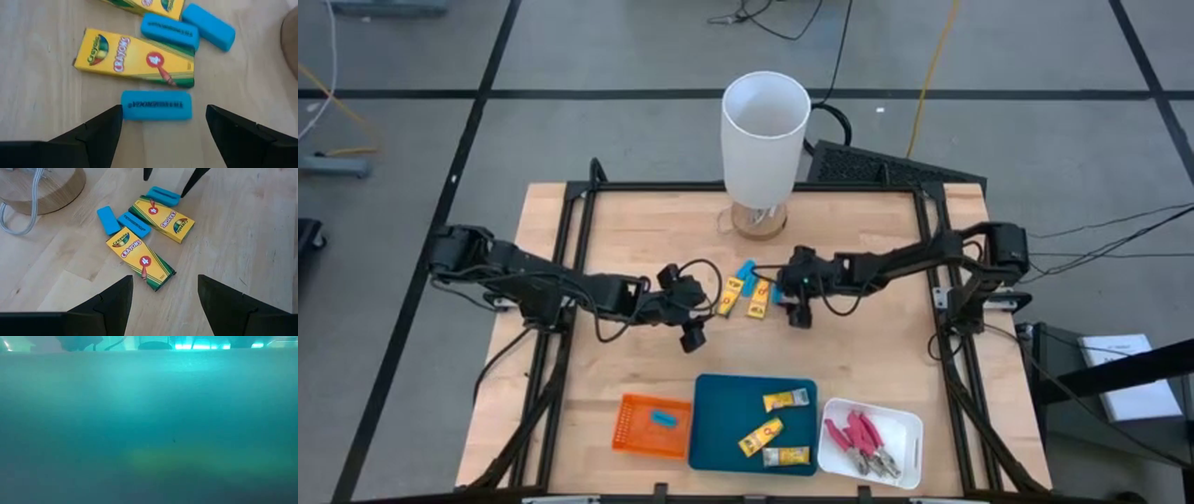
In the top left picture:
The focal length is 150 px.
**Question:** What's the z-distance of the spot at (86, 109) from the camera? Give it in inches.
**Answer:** 5in.

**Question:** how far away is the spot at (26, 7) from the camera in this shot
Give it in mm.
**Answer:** 140mm.

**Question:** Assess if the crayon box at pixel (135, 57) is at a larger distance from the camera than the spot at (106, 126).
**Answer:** Yes.

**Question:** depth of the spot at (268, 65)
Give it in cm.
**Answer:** 15cm.

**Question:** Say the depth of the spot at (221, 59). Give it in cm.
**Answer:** 15cm.

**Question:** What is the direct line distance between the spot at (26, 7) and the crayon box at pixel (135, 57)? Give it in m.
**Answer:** 0.12m.

